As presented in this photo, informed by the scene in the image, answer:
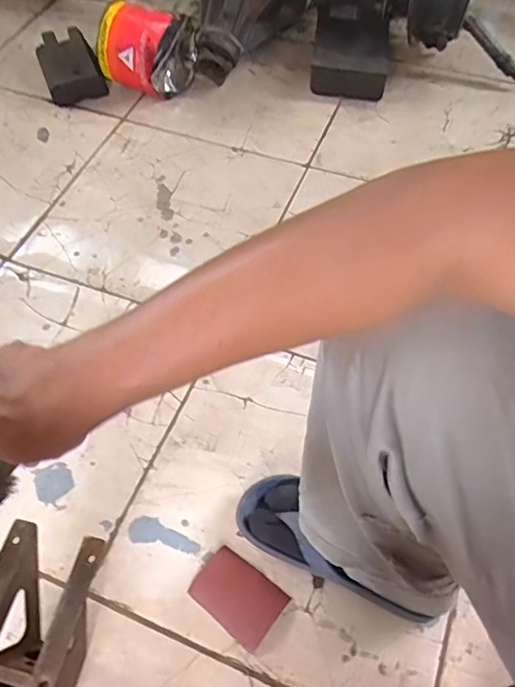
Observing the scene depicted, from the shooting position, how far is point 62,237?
36.64 inches

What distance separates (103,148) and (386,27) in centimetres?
61.1

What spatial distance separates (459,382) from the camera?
26.7 centimetres

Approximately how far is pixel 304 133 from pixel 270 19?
0.939 ft

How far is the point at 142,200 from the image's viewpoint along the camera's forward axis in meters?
0.968

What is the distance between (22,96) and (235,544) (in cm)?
98.6

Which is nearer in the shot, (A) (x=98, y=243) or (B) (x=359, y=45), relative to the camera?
(A) (x=98, y=243)

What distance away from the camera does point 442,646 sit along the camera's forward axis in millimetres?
613

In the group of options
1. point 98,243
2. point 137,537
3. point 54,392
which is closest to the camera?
point 54,392

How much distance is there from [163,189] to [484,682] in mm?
860

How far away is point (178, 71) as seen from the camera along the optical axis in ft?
3.600

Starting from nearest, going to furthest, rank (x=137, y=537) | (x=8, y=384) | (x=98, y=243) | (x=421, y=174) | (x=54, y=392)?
(x=421, y=174), (x=54, y=392), (x=8, y=384), (x=137, y=537), (x=98, y=243)

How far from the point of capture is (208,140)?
1.039m

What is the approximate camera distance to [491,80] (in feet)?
3.441

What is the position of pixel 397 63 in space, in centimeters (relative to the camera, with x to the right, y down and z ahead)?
(28.6, -57.1, 111.3)

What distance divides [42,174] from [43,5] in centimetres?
54.5

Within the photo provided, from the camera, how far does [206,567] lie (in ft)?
2.163

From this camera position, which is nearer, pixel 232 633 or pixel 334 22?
pixel 232 633

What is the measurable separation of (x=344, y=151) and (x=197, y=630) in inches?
32.52

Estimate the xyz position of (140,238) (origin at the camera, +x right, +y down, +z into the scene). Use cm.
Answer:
(-20.2, -18.1, 93.4)

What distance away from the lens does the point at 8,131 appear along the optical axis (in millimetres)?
1053

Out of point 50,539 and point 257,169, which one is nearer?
point 50,539

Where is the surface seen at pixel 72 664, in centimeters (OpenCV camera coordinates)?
(-20.2, 35.0, 59.0)
